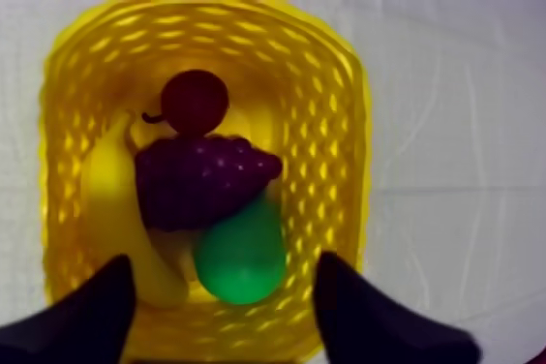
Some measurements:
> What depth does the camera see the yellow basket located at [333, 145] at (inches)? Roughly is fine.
9 in.
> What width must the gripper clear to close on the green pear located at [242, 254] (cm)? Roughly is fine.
6 cm.
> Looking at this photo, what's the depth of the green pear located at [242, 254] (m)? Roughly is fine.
0.23 m.
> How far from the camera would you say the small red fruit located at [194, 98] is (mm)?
240 mm.
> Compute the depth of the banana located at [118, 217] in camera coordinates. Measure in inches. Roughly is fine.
8 in.
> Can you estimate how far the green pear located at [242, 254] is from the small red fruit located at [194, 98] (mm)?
105 mm.
